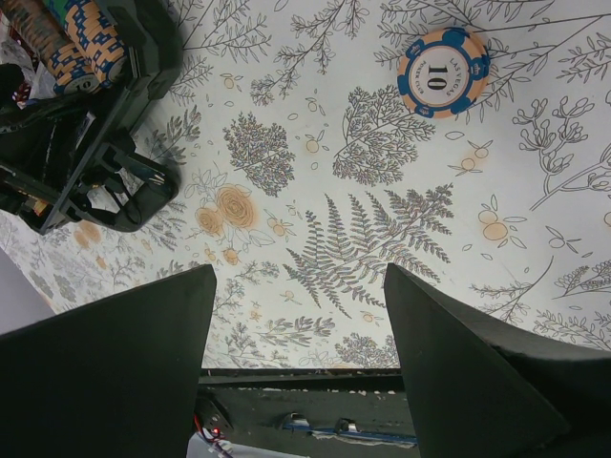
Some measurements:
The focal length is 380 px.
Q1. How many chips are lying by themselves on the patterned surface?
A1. There is one chip lying by itself.

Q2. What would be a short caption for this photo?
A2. Gripper above a table with poker chips

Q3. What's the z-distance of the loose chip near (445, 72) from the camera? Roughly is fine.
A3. 18 cm

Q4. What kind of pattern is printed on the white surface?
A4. Ferns, leafy sprigs and flowers

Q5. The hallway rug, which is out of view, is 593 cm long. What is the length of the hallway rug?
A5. 593 cm

